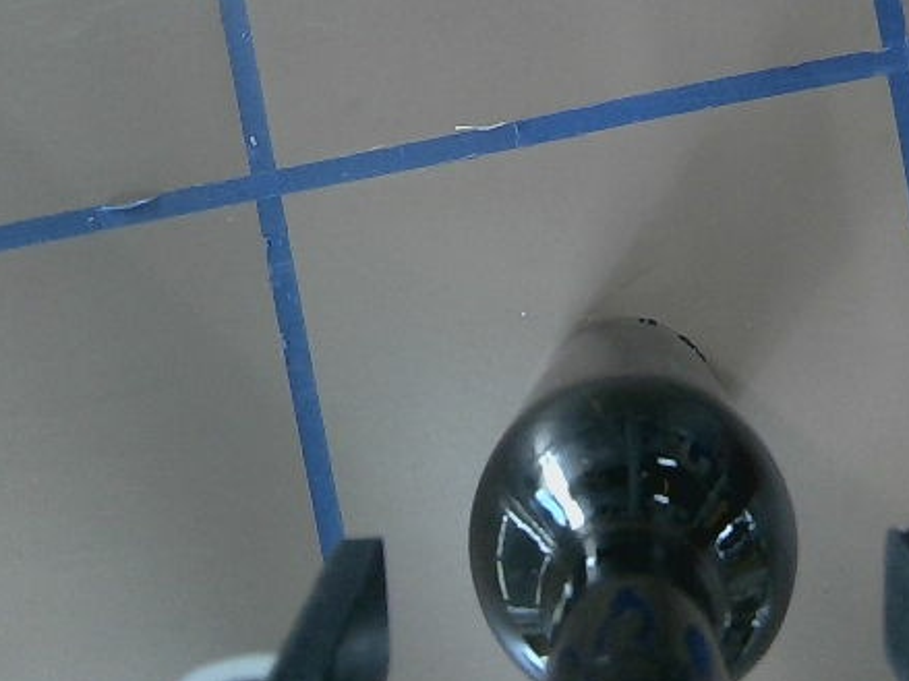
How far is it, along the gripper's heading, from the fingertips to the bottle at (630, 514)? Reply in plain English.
Around 2.7 cm forward.
